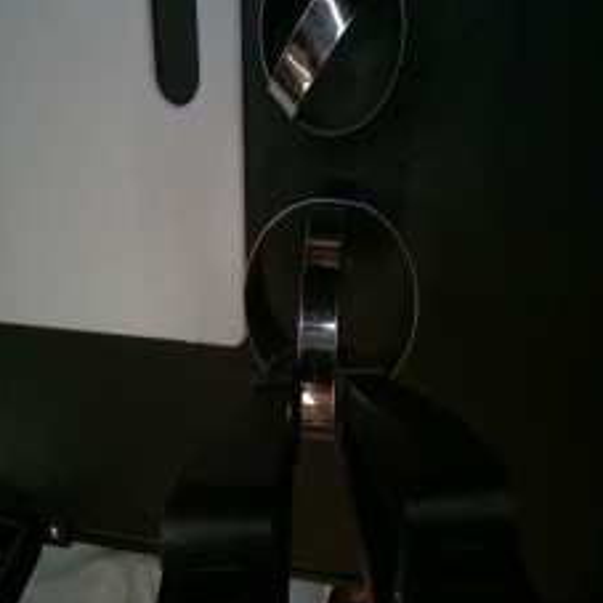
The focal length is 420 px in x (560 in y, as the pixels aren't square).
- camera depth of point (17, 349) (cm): 25.4
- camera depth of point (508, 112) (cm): 17.6
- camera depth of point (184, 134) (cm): 20.1
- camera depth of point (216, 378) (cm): 23.7
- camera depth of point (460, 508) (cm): 7.1
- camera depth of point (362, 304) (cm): 21.1
